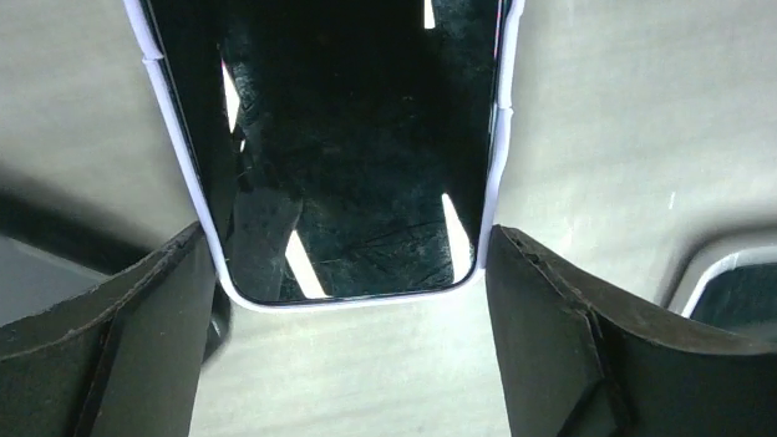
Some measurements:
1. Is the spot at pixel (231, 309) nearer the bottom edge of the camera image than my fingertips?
yes
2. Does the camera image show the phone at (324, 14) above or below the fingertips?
above
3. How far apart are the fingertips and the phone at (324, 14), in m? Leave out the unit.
0.065
